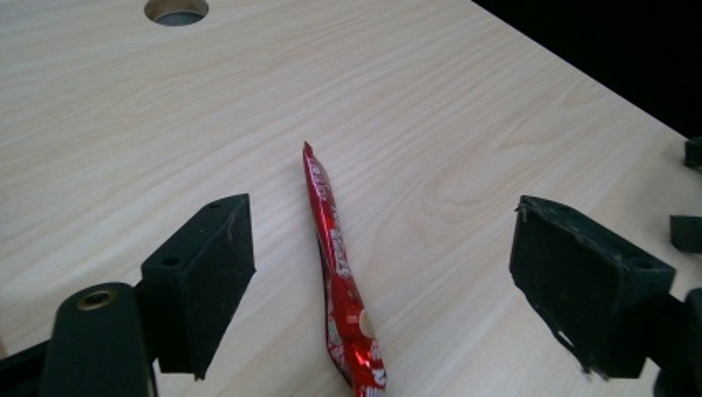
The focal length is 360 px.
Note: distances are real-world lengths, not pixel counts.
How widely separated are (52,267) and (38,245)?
0.050ft

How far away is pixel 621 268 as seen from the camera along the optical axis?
0.065 metres

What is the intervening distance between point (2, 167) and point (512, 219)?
29.6 cm

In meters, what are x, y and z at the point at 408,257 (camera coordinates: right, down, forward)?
(0.032, 0.032, 0.200)

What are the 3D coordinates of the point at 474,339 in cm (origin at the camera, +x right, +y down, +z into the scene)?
(6.2, 7.1, 18.0)

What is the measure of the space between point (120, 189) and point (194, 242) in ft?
0.525

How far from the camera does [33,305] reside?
0.162 metres

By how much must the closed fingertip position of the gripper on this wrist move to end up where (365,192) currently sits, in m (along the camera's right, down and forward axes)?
(-0.001, -0.011, 0.106)

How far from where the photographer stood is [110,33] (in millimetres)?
269

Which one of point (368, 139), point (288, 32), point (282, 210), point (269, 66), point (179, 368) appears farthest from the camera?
point (288, 32)

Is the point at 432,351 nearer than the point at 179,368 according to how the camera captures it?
No

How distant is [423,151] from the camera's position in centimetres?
24.4

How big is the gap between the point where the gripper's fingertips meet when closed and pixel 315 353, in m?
0.088

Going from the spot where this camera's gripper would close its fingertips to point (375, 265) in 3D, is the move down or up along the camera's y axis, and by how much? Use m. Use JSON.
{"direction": "down", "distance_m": 0.029}

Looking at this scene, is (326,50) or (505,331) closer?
(505,331)

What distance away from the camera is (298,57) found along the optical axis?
0.922ft

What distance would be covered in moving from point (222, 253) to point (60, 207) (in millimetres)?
167

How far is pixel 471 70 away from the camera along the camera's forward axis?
0.986ft

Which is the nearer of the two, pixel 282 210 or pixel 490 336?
pixel 490 336

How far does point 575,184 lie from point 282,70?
0.226 meters

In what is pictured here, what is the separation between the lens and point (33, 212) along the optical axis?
0.612 ft

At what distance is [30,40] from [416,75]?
0.929ft

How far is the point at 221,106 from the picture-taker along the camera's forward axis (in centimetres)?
24.3

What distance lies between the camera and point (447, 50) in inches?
12.27

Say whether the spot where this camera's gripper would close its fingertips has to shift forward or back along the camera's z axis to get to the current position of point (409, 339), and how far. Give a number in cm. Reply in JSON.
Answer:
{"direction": "forward", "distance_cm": 6.2}

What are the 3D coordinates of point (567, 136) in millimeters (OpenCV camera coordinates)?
(164, -48, 272)

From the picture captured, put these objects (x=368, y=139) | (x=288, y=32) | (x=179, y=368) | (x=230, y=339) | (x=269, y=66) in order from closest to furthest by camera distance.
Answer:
(x=179, y=368), (x=230, y=339), (x=368, y=139), (x=269, y=66), (x=288, y=32)
